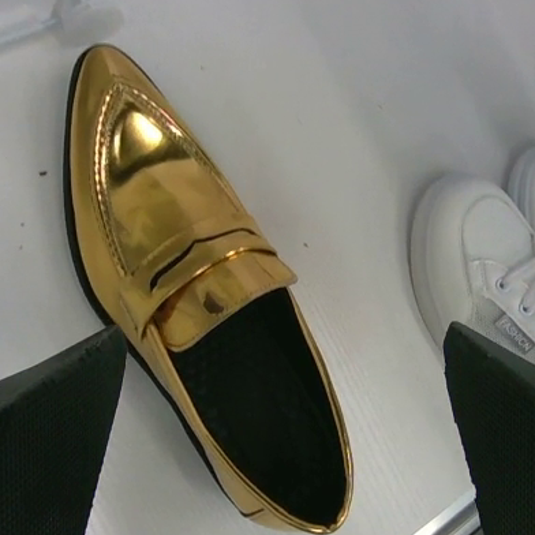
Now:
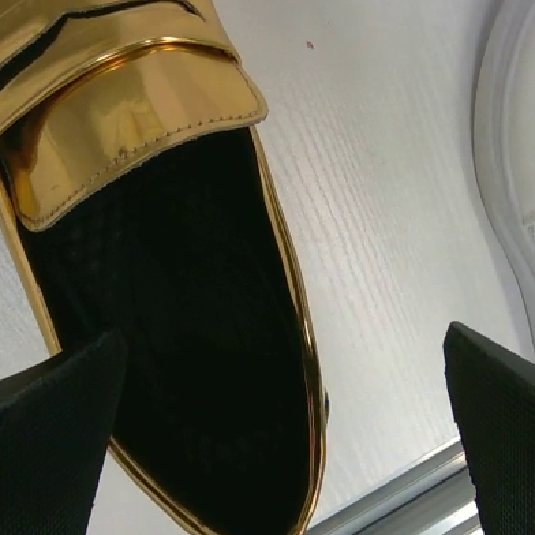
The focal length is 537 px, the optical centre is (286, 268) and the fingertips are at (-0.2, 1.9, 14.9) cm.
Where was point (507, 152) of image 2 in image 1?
[434, 295]
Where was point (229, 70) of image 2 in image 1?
[275, 259]
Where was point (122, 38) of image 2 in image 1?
[221, 250]
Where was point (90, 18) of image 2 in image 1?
[206, 242]
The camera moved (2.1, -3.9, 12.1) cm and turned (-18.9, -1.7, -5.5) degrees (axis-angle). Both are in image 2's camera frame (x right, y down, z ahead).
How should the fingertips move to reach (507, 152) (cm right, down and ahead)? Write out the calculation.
Match in image 1: (434, 295)
Lens distortion: small
With the camera's turn undone = (434, 295) rotated by (18.9, 1.7, 5.5) degrees = (462, 129)
Parallax in x = 462 - 507 = -45 px
Pixels from centre = 462 - 286 = 176 px
Depth = (focal length · move right - pixels from centre · move ahead) / parallax = (537 · 2.1 - 176 · 12.1) / (-45) = (1127.7 - 2129.6) / (-45) = -1001.9 / (-45) = 22.3 cm
Right of the camera = (x - centre x) · depth / focal length = (507 - 286) · 22.3 / 537 = 9.2 cm
Down from the camera = (y - centre y) · depth / focal length = (152 - 268) · 22.3 / 537 = -4.8 cm
Offset = (right, down, depth) - fingertips = (9.2, -4.8, 22.3) - (-0.2, 1.9, 14.9) = (9.4, -6.7, 7.4) cm
If I closed now, would that point be between the fingertips? no
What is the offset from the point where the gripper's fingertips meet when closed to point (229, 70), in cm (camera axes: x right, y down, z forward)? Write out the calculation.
Match in image 1: (275, 259)
Lens distortion: small
With the camera's turn undone = (275, 259) rotated by (18.9, 1.7, 5.5) degrees = (301, 74)
Parallax in x = 301 - 229 = 72 px
Pixels from centre = 301 - 286 = 15 px
Depth = (focal length · move right - pixels from centre · move ahead) / parallax = (537 · 2.1 - 15 · 12.1) / 72 = (1127.7 - 181.5) / 72 = 946.2 / 72 = 13.1 cm
Right of the camera = (x - centre x) · depth / focal length = (229 - 286) · 13.1 / 537 = -1.4 cm
Down from the camera = (y - centre y) · depth / focal length = (70 - 268) · 13.1 / 537 = -4.8 cm
Offset = (right, down, depth) - fingertips = (-1.4, -4.8, 13.1) - (-0.2, 1.9, 14.9) = (-1.2, -6.7, -1.8) cm
If I closed now, would that point be between the fingertips? no
